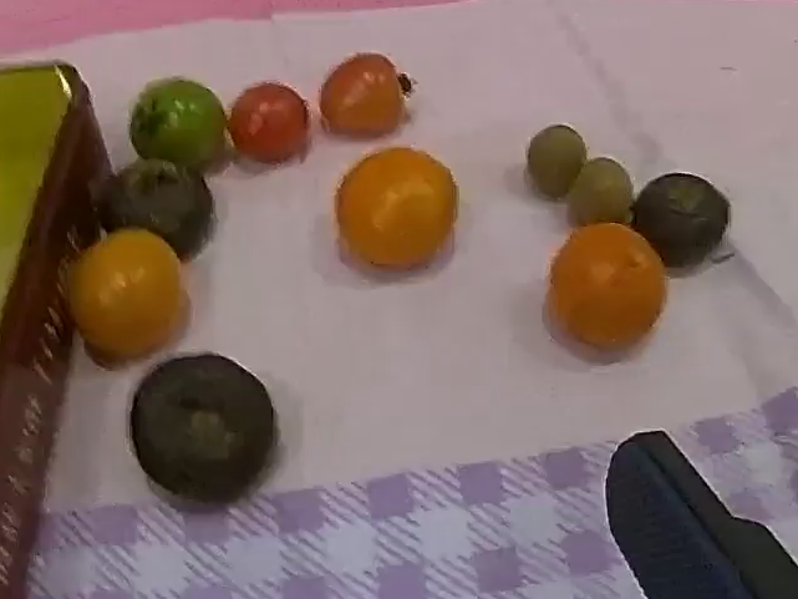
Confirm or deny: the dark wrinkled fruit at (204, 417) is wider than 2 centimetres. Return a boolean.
true
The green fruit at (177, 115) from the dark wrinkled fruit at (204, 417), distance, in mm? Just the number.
125
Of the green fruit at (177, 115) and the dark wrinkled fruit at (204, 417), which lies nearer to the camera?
dark wrinkled fruit
